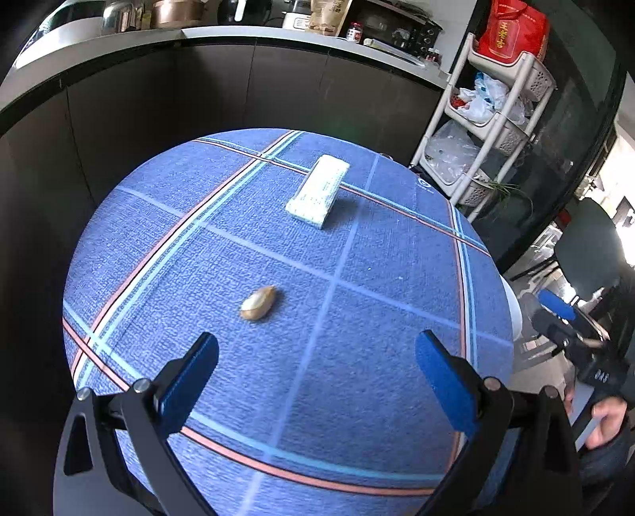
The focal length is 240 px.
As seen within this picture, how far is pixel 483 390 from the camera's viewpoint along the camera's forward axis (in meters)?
0.061

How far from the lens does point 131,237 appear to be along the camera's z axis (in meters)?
0.193

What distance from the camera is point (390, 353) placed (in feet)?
0.618

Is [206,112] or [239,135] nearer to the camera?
[239,135]

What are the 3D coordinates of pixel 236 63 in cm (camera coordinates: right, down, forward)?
(-32.2, -79.0, 67.9)

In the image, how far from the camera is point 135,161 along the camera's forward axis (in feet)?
1.749

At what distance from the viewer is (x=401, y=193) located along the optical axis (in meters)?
0.351

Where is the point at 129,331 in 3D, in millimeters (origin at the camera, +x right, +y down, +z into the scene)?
(-146, 52, 143)

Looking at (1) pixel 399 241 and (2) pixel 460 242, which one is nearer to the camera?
(1) pixel 399 241

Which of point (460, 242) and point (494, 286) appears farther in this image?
point (460, 242)

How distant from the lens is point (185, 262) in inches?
7.67

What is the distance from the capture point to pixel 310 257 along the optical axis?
0.764 feet

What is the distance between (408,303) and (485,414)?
0.584 feet

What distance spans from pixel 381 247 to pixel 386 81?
1006 mm

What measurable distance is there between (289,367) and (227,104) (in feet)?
3.441

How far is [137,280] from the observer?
0.170m

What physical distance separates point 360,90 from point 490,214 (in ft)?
2.551

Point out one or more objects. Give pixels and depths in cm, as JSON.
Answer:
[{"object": "white packet", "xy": [318, 193], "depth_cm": 24.0}, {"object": "small brown scrap", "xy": [258, 304], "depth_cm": 17.5}, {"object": "blue tablecloth", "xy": [357, 318], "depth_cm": 20.3}]
